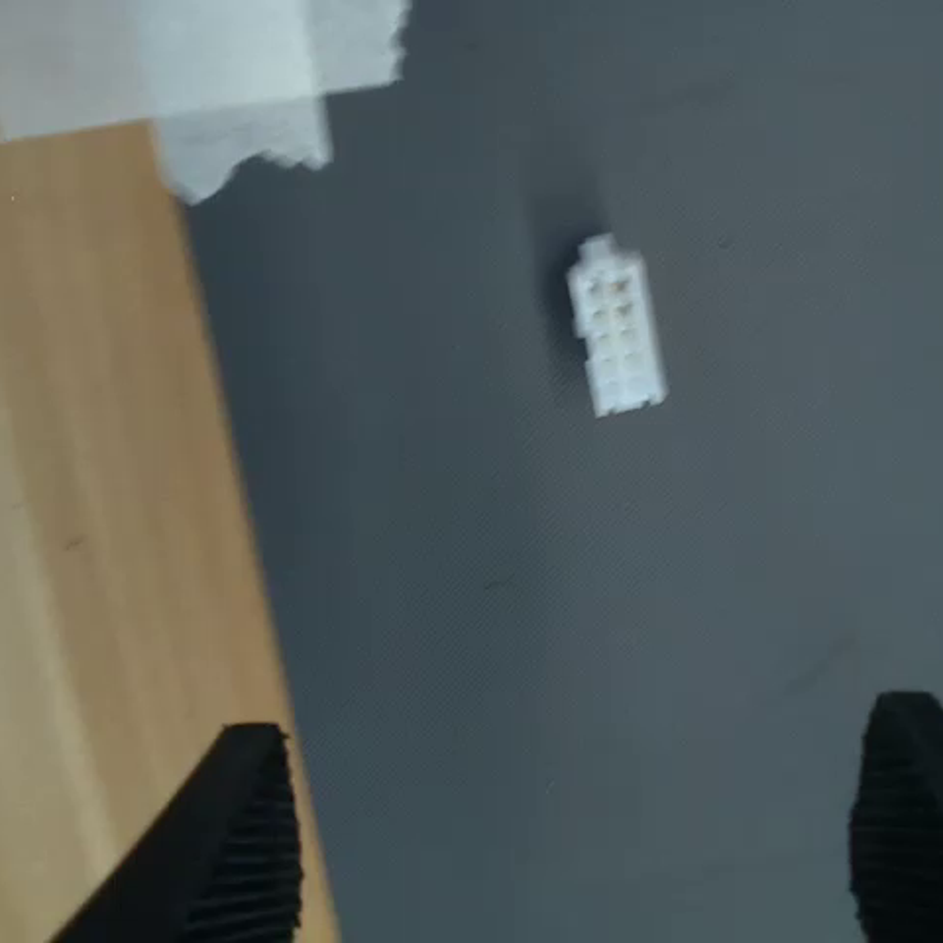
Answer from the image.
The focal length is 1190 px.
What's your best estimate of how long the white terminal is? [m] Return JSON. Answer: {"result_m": 0.033}
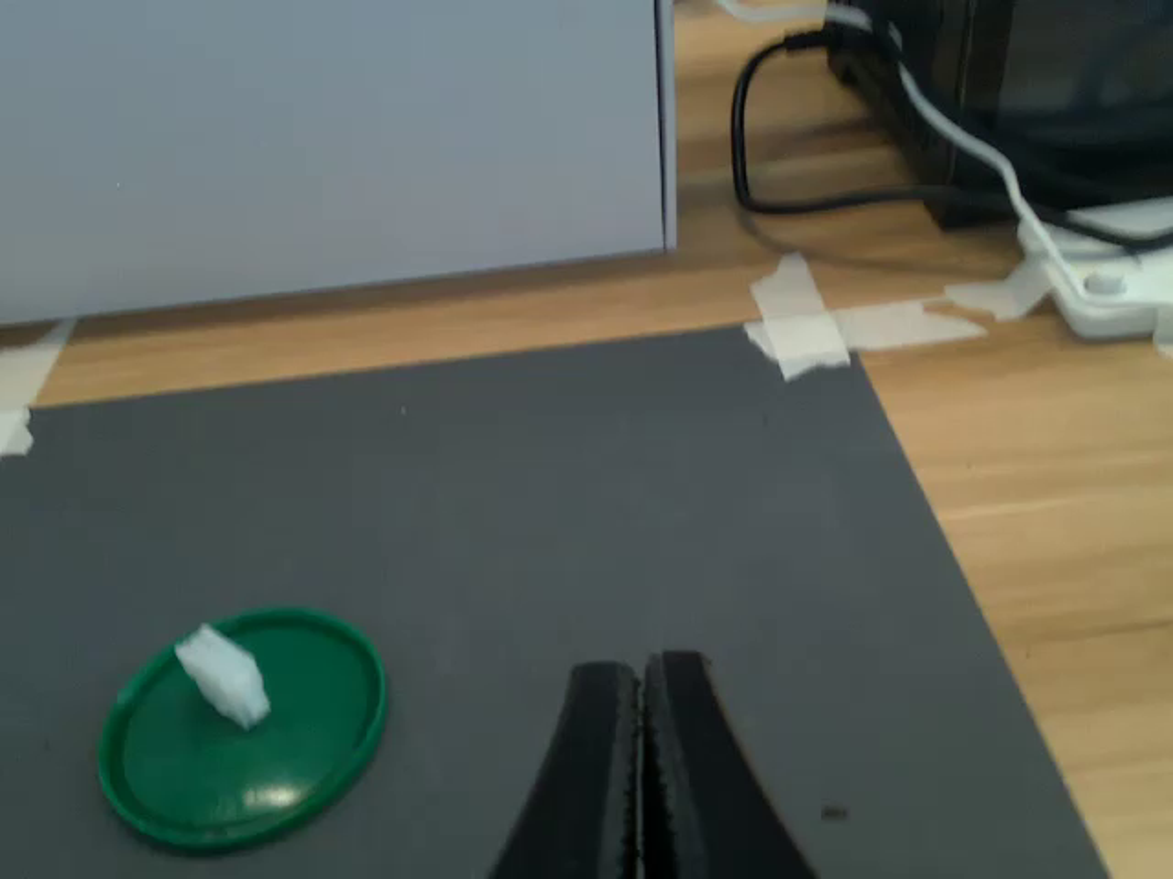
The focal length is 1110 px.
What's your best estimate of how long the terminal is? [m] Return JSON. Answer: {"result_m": 0.035}
